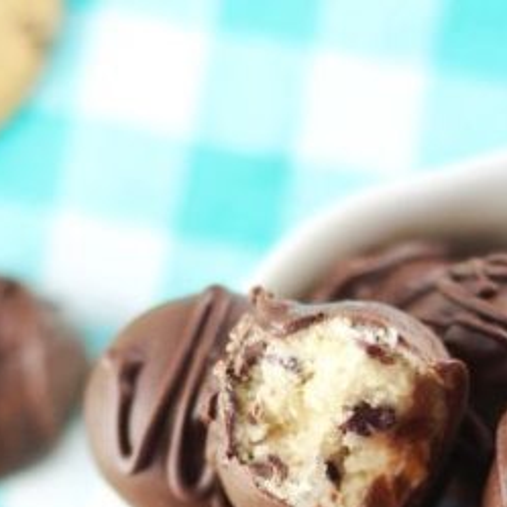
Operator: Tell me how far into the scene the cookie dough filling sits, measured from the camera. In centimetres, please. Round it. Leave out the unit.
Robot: 30
